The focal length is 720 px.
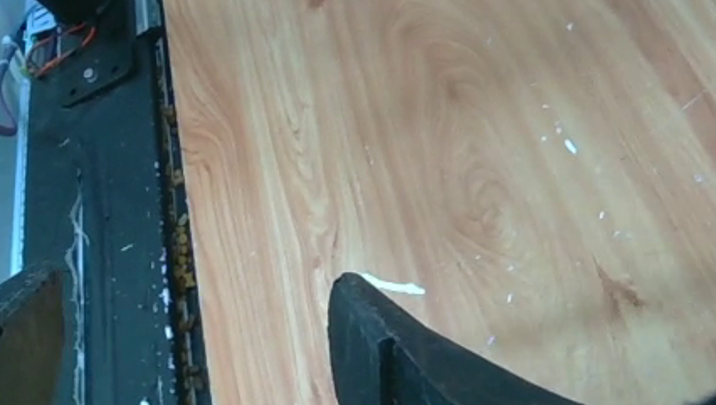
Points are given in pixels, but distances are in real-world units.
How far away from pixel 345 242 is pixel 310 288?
0.03m

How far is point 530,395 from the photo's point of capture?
0.09m

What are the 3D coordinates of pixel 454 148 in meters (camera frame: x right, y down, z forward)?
(0.048, -0.028, 0.388)

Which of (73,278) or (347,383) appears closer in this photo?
(347,383)

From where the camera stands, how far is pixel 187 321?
409mm

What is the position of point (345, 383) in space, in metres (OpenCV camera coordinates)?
(-0.003, 0.032, 0.129)

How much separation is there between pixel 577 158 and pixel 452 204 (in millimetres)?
60

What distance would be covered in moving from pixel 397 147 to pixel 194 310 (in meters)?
0.15

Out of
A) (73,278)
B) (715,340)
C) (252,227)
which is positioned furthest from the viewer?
(73,278)

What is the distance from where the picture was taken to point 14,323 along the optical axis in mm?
107

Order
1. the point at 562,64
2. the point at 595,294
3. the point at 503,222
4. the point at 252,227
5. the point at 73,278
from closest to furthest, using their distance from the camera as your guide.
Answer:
1. the point at 595,294
2. the point at 503,222
3. the point at 562,64
4. the point at 252,227
5. the point at 73,278

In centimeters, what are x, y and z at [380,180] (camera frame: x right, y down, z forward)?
(1.0, -1.2, 39.7)

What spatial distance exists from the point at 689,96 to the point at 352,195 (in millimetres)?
163

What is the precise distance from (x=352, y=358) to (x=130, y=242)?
1.159 feet

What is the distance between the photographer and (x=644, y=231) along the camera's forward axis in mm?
336

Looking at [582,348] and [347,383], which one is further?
[582,348]

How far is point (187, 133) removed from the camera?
0.47 metres

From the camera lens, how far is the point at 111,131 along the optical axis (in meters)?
0.50

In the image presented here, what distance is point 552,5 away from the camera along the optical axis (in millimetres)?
404

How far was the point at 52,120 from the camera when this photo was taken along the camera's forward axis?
0.53 meters

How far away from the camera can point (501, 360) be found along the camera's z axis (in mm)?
334

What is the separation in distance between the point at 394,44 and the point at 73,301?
0.25 m

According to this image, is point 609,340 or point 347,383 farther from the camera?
point 609,340
